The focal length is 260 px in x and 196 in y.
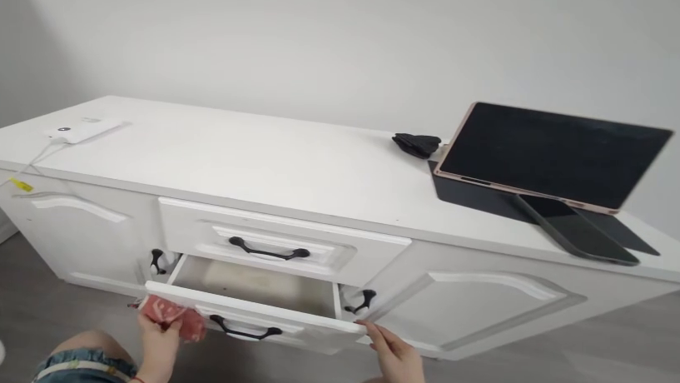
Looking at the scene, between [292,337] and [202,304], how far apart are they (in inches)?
8.07

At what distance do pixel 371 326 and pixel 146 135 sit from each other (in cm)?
63.0

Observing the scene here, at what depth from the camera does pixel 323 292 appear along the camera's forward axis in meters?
0.708

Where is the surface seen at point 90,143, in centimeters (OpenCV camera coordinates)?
(-45.5, -11.5, 35.4)

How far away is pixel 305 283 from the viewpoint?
707 millimetres

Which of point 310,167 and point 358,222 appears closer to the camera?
point 358,222

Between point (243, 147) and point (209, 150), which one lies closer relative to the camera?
point (209, 150)

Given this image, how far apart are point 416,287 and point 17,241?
4.671 ft

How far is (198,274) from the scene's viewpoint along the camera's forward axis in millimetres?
593

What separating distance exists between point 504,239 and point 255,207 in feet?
1.172

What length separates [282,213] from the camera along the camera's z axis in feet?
1.274

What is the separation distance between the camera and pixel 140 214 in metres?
0.395

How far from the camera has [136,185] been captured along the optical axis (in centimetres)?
32.3

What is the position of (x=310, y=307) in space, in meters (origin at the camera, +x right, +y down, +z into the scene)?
(-0.075, 0.362, 0.675)

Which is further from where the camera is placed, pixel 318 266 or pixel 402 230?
pixel 318 266

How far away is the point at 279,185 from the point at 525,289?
0.486 m

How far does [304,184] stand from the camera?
449 mm

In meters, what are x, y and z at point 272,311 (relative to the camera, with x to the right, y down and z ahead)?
(-0.119, 0.281, 0.480)

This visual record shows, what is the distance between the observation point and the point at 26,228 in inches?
16.65

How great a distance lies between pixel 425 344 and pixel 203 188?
0.822 meters

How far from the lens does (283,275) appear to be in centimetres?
69.3
